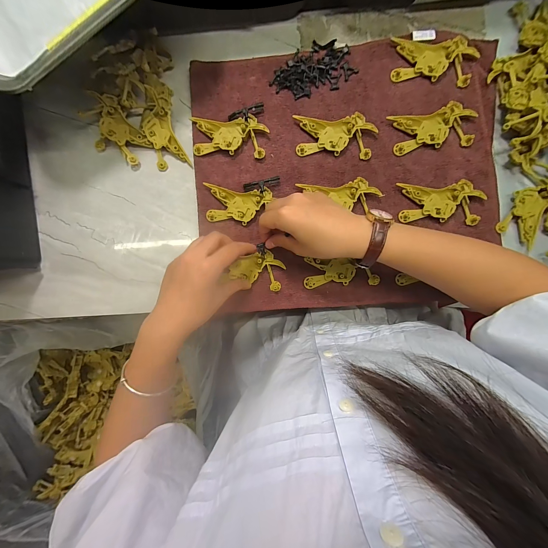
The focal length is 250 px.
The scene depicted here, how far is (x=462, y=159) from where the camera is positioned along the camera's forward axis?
0.315m

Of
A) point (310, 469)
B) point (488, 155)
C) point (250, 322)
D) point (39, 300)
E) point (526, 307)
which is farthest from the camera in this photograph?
point (250, 322)

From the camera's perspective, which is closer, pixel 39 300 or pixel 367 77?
pixel 367 77

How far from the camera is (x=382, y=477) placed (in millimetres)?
155

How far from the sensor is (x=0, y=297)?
358 millimetres

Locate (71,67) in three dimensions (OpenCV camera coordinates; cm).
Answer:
(-27.2, -27.8, 33.2)

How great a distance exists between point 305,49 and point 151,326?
0.399m

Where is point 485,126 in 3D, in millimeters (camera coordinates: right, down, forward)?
(270, -188, 315)

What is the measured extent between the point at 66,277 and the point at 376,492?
0.436 metres

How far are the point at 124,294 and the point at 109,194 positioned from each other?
0.142m

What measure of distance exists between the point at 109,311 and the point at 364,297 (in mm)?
358

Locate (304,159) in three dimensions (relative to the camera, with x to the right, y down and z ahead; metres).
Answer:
(0.040, -0.154, 0.330)

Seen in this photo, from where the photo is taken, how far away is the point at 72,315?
35.6 cm

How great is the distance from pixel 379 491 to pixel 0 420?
688mm

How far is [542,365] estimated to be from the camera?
17.8 cm

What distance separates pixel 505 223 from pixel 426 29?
0.891ft

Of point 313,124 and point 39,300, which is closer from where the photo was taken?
point 313,124

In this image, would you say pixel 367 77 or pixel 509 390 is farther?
pixel 367 77

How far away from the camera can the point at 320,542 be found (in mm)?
138

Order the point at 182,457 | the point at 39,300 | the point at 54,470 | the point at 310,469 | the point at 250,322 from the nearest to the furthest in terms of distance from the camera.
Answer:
the point at 310,469, the point at 182,457, the point at 39,300, the point at 250,322, the point at 54,470

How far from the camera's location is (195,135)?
33.0 cm

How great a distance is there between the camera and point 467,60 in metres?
0.312

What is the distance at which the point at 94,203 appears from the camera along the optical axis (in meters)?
0.351
